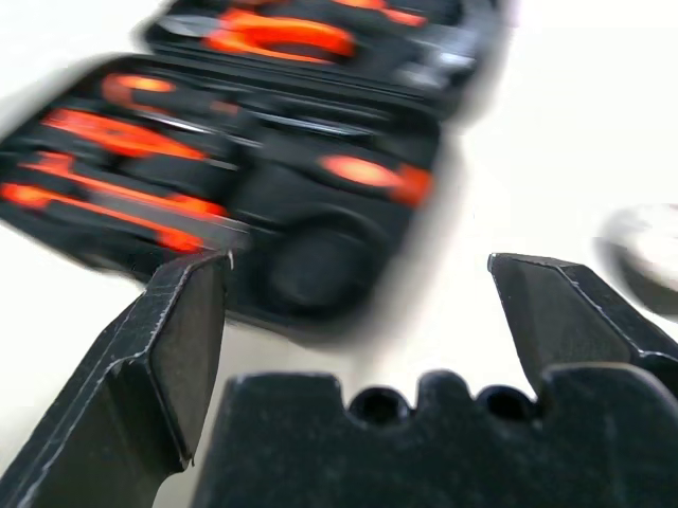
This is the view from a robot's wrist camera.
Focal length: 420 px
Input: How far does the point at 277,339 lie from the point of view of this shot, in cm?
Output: 18.2
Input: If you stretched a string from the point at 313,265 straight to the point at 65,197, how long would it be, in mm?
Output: 145
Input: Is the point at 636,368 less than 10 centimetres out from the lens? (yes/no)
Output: yes
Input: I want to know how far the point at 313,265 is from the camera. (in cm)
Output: 18.3
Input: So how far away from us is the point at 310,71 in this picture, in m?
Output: 0.253
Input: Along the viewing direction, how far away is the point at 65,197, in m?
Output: 0.225
